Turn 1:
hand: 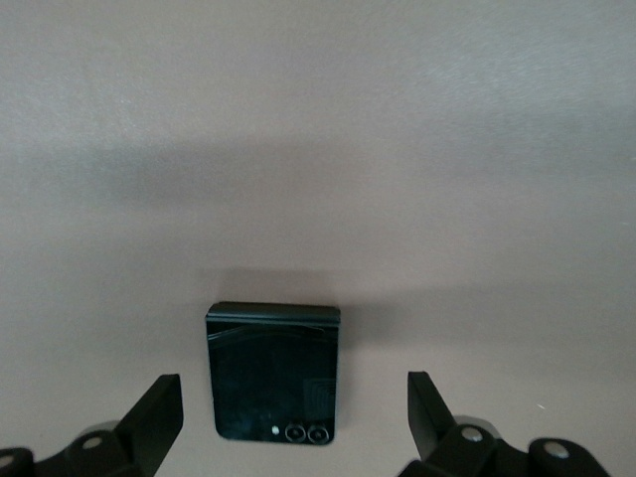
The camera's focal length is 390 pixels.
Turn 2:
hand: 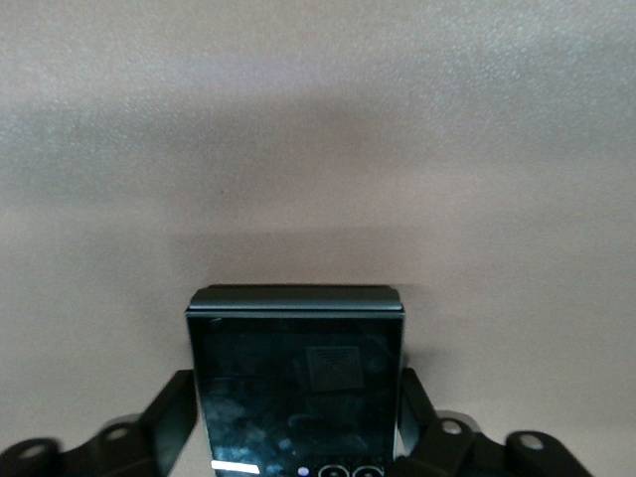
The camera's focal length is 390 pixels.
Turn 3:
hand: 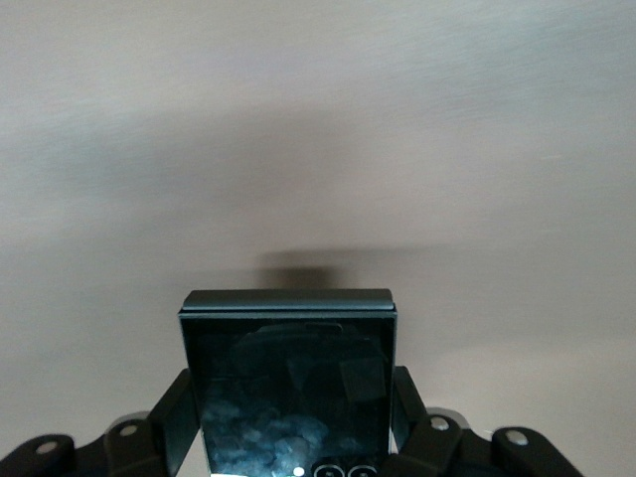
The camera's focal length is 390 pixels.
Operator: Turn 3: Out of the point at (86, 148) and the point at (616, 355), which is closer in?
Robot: The point at (86, 148)
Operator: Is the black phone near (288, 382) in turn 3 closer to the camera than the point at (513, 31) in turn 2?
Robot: No
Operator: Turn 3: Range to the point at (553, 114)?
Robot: 14.9 centimetres
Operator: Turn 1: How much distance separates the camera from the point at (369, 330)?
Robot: 21.5 centimetres
